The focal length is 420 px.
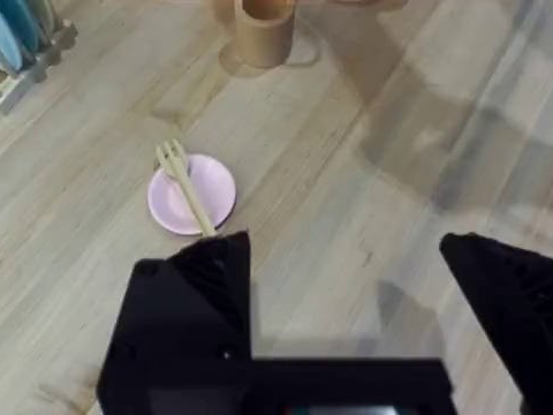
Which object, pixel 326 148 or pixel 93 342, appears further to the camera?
pixel 326 148

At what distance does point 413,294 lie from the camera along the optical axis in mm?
357

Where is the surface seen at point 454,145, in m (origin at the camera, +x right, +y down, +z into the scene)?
(0.171, -0.059, 0.416)

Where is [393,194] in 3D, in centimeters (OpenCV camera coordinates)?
(10.7, -1.2, 39.3)

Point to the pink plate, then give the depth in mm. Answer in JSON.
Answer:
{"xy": [212, 197], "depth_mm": 379}

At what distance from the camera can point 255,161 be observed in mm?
402

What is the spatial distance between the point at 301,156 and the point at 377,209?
8.7cm

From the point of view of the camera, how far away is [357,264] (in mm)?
365

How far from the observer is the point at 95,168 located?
394 millimetres

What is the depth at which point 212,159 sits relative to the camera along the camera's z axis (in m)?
0.389

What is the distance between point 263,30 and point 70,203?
243 mm

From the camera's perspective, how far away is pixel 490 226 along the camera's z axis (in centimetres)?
38.3

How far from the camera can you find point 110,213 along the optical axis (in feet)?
1.233

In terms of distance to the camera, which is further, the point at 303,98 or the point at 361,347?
the point at 303,98

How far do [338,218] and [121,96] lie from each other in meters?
0.254

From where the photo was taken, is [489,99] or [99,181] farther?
[489,99]

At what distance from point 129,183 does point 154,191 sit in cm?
3.1

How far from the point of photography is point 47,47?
16.95 inches
